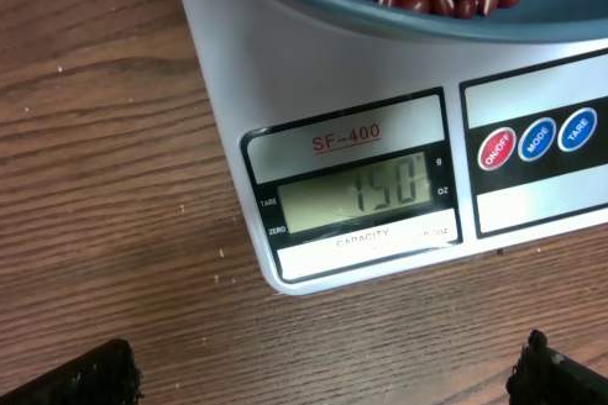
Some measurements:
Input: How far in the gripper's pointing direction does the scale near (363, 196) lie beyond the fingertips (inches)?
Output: 2.3 inches from the fingertips.
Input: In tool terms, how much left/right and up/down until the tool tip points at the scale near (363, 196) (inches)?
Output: Translate 0.4 inches right and 0.7 inches up.
